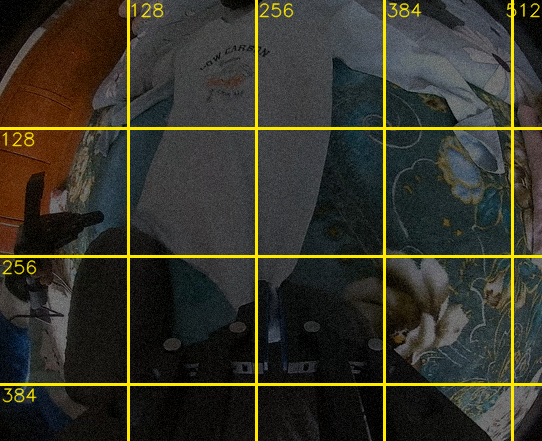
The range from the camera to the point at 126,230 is 265 mm.
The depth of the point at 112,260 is 216 mm.
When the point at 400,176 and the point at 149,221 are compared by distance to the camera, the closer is the point at 400,176.
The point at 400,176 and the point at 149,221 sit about 346 mm from each other.
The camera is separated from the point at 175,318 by 270 mm.
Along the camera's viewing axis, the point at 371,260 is 190 mm out.
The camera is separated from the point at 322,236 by 211 mm.
